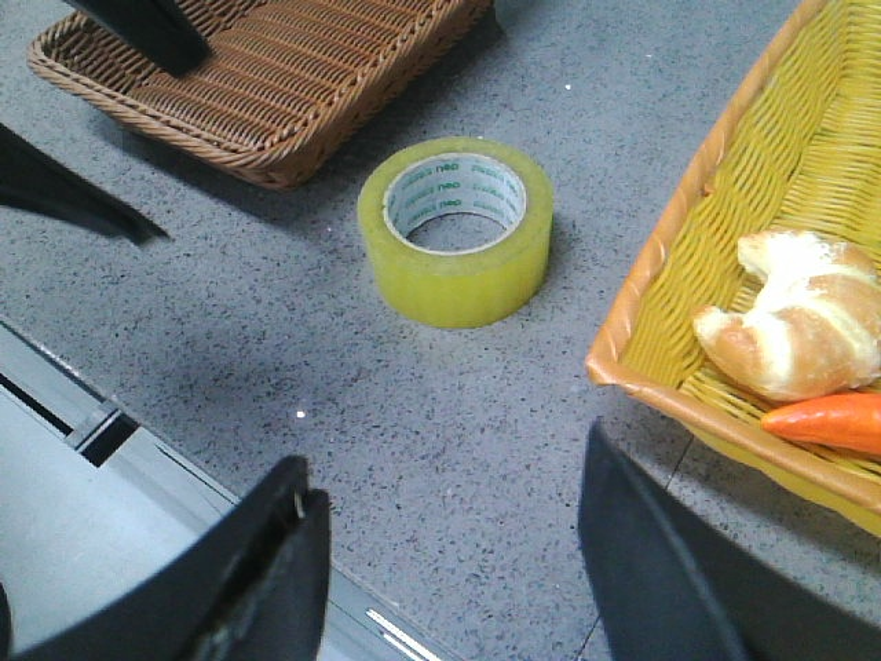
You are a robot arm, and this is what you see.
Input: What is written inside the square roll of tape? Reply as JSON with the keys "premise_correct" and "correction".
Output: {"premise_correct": false, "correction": "The roll of tape is round, not square."}
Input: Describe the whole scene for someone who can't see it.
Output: A speckled grey surface holds a roll of yellowish tape between two woven baskets, one brown and one yellow. The yellow basket has a bread-like item and an orange-red item in it. Dark, blurry gripper parts show at the bottom and upper left, and a grey metal edge runs along the lower left.
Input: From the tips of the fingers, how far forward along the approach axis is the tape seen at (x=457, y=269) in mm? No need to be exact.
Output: ~244mm
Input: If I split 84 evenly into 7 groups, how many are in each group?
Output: Each group has 12.
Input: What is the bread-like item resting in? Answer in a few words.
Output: The yellow woven basket.
